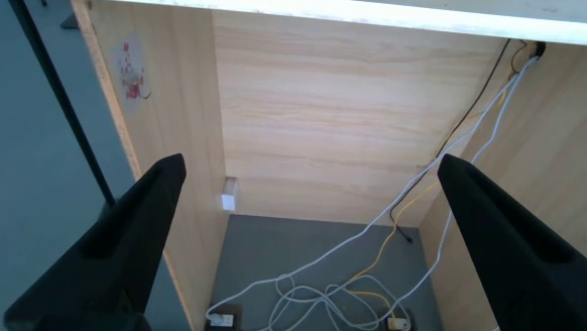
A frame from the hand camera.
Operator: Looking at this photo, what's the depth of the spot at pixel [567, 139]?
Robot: Approximately 71.7 centimetres
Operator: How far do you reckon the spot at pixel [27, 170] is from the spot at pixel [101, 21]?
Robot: Approximately 139.4 centimetres
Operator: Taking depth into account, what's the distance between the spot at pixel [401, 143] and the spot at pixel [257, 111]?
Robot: Approximately 46.0 centimetres
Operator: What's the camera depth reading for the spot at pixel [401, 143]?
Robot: Approximately 106.3 centimetres
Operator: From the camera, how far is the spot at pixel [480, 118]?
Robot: Approximately 98.0 centimetres
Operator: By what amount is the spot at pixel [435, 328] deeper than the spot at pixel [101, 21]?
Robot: Approximately 79.6 centimetres
